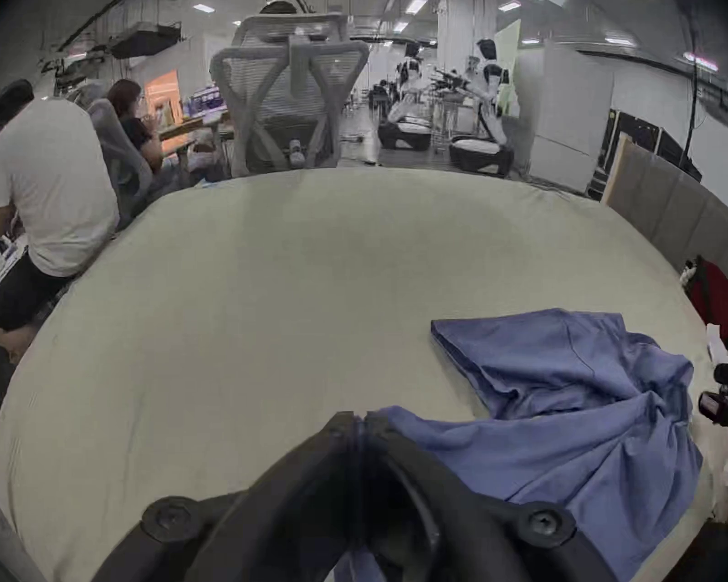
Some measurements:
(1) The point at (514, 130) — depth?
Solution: 255.5 centimeters
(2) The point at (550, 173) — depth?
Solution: 235.4 centimeters
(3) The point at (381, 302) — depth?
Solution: 35.2 centimeters
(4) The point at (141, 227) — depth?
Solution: 61.0 centimeters
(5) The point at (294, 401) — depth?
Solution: 24.3 centimeters
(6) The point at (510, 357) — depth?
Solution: 26.7 centimeters
